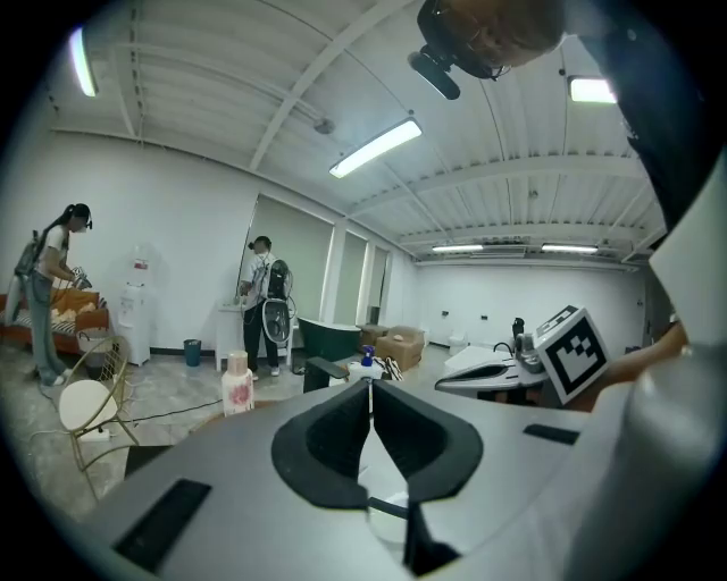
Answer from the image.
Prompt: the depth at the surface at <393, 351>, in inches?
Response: 104in

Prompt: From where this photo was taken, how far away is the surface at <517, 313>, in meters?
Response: 3.32m

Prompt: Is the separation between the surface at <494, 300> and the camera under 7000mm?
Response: yes

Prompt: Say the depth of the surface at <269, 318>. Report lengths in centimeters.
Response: 166cm

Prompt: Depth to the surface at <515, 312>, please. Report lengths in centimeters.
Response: 335cm

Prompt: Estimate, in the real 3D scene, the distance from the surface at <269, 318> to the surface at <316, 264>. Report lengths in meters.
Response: 1.57m

